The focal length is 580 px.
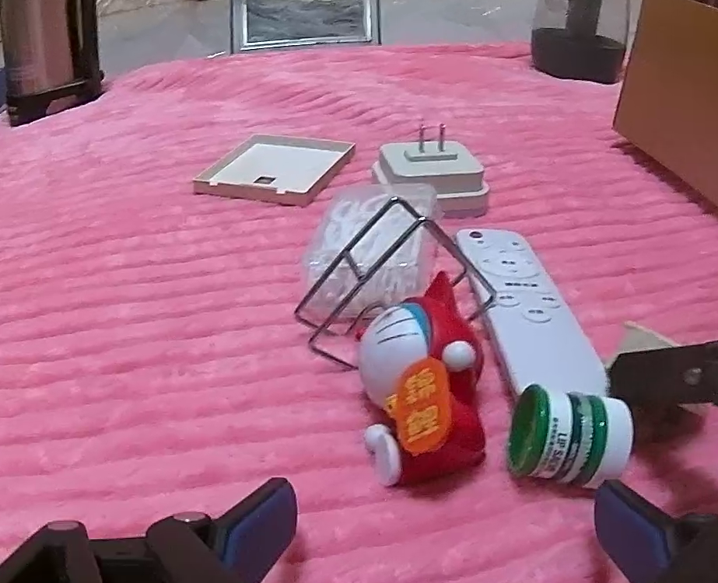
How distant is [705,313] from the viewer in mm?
256

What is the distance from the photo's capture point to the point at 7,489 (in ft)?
0.60

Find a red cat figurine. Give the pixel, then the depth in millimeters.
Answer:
(424, 391), 179 millimeters

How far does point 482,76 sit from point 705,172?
1.050 feet

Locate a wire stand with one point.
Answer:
(361,271)

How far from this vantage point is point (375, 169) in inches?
14.24

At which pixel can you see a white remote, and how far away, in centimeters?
[533,313], 23.7 centimeters

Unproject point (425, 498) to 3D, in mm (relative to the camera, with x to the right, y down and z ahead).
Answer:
(20, 66, 178)

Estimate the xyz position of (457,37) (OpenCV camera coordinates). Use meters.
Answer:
(0.153, -0.432, 0.911)

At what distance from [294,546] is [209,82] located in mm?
530

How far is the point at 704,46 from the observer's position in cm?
32.0

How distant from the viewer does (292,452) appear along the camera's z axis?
0.648 feet

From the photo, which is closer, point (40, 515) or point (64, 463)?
point (40, 515)

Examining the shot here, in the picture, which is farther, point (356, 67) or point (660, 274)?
point (356, 67)

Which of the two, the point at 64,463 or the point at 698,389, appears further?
the point at 64,463

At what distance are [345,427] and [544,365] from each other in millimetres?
76

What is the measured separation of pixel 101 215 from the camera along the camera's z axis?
0.36 metres

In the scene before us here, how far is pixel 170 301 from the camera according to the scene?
10.98 inches

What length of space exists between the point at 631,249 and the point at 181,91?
49.0 cm

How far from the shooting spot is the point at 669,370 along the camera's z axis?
0.533 ft

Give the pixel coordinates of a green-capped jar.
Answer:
[568,434]
